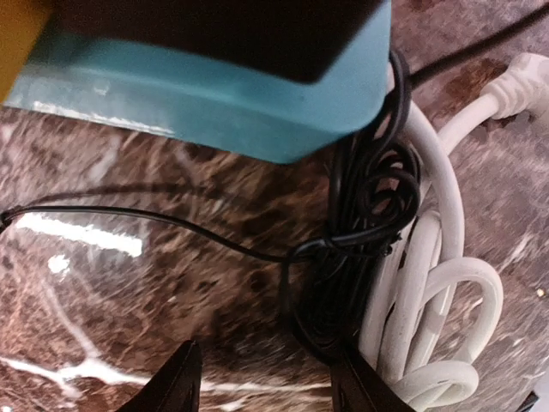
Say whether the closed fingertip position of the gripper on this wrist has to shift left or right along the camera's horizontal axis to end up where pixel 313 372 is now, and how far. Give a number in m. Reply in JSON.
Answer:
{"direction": "right", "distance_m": 0.019}

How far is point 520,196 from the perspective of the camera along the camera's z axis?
0.344 feet

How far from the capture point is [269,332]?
98mm

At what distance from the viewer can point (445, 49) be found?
8.1 centimetres

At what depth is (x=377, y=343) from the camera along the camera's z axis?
7.9 cm

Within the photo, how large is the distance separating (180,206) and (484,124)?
11.5 centimetres

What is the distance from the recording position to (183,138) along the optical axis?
0.074 meters

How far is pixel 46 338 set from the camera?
0.280ft

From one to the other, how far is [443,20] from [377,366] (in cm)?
12.0

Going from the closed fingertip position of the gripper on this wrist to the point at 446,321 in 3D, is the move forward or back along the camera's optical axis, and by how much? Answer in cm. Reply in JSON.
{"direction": "forward", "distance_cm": 2.2}

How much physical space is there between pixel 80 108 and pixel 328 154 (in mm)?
70

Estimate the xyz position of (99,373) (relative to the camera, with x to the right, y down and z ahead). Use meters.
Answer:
(-0.068, 0.068, 0.093)

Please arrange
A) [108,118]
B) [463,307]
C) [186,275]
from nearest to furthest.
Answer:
[108,118], [186,275], [463,307]

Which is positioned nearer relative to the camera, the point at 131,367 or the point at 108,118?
the point at 108,118

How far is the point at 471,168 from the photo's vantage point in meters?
0.095

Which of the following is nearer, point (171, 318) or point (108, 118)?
point (108, 118)

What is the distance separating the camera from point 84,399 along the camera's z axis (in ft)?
0.315

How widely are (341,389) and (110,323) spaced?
0.266ft

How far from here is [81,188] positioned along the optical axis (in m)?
0.075

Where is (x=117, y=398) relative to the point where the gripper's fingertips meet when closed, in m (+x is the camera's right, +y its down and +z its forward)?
(-0.065, 0.031, 0.004)

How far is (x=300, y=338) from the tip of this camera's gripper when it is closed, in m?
0.015

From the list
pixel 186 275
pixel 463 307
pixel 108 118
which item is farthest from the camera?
pixel 463 307

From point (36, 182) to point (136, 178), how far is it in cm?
3.5

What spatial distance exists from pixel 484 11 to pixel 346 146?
94 mm

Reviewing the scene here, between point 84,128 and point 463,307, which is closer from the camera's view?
point 84,128

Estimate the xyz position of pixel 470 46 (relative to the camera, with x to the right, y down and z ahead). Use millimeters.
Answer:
(78, -61, 82)

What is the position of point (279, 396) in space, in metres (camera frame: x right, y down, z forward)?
(0.006, 0.082, 0.109)
